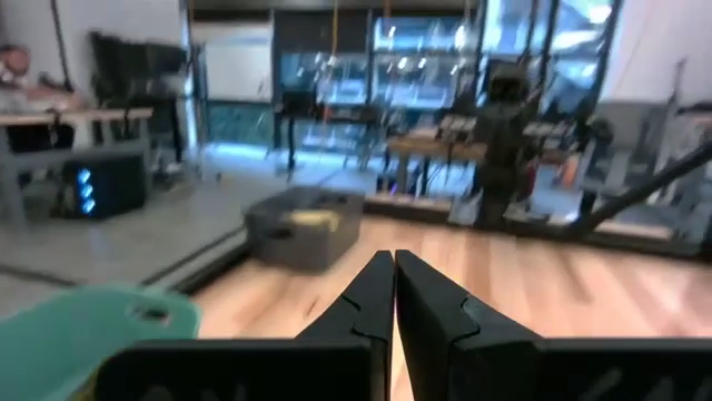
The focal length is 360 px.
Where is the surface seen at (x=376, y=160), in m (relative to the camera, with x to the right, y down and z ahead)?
(0.202, -0.507, 4.260)

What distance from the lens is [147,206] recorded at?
3.27 meters

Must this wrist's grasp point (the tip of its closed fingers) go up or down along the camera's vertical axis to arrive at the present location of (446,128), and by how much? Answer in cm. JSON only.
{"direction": "up", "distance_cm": 14.1}

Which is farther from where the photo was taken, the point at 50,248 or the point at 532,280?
the point at 50,248

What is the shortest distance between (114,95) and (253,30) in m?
1.82

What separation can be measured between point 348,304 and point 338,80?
4.51 metres

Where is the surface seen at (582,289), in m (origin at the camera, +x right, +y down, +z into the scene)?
(0.315, 0.120, 0.505)

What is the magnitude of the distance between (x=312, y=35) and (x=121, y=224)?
115.23 inches

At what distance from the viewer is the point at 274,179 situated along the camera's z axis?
419.8 cm

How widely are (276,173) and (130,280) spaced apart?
246.5cm

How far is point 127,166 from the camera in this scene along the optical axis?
304.1 centimetres

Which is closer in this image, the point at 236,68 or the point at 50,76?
the point at 50,76

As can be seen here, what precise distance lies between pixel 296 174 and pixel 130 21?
2459mm

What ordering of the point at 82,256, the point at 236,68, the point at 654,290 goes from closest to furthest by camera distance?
the point at 654,290 → the point at 82,256 → the point at 236,68

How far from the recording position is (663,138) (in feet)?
8.42

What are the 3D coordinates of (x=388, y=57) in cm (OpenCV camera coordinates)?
(33.2, -165.5, 406.2)

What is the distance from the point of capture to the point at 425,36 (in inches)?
153.82

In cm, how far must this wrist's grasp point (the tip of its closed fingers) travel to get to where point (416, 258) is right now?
1.3

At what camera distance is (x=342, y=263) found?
55.6 centimetres

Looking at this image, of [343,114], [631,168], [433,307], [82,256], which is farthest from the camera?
[343,114]

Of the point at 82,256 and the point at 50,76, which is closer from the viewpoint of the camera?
the point at 82,256

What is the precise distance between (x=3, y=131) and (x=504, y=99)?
332.1 centimetres

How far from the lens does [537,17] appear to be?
11.748ft

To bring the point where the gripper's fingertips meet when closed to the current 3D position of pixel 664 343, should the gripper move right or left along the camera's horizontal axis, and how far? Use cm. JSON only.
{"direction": "right", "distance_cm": 2.0}

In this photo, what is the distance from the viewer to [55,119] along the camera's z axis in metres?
2.67

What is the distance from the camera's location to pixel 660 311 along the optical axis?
459 mm

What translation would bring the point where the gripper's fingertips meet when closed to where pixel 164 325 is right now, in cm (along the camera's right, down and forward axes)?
(-17.6, 8.4, 19.4)
